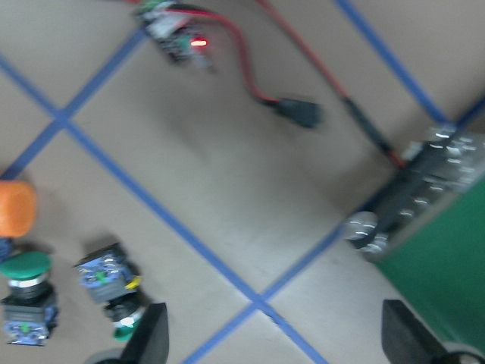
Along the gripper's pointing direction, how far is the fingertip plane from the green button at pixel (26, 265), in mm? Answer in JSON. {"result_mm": 133}
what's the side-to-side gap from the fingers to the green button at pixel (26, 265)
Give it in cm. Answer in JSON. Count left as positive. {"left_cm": 19.9}
